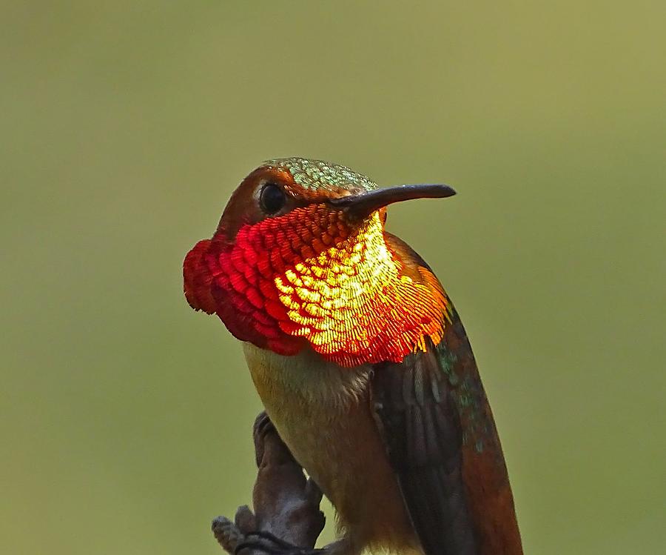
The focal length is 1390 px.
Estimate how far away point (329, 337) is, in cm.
14.4
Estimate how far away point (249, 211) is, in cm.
14.7
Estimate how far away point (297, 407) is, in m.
0.15
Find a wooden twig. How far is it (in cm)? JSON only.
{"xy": [274, 499], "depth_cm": 16.3}
